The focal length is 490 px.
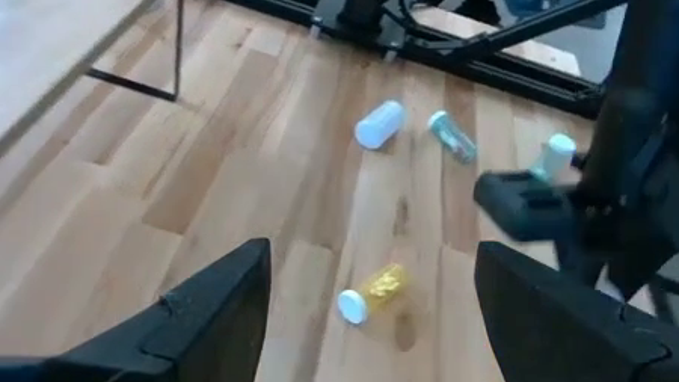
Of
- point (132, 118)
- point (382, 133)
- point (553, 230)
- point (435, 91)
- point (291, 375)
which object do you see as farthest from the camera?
point (435, 91)

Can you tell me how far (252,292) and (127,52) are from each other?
530 mm

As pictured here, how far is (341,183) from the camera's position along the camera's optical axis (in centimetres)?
48.7

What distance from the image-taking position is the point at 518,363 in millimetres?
89

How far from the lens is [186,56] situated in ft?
1.833

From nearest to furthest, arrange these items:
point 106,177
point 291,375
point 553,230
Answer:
point 553,230 → point 291,375 → point 106,177

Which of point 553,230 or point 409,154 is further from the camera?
point 409,154

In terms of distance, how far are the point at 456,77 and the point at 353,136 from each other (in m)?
0.219

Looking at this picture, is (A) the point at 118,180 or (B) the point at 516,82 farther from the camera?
(B) the point at 516,82

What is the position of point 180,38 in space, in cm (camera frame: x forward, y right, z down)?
(57.0, -18.8, -18.0)

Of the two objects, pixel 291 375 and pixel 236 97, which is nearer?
pixel 291 375

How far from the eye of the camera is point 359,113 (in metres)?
0.568

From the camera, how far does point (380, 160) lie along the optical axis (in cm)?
52.3

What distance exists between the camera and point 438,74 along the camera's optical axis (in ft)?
2.184

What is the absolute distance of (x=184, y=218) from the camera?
0.415m

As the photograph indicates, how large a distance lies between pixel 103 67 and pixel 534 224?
0.456 m

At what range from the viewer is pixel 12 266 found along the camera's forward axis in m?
0.351

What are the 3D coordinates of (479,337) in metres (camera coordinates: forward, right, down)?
(0.409, 0.116, 0.122)

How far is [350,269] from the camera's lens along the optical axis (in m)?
0.423

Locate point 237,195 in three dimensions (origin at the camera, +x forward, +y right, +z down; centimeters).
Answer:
(44.4, -9.3, 0.4)

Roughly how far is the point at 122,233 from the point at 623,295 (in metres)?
0.350

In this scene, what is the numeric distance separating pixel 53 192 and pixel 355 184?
0.876 feet

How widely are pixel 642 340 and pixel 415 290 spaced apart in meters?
0.366
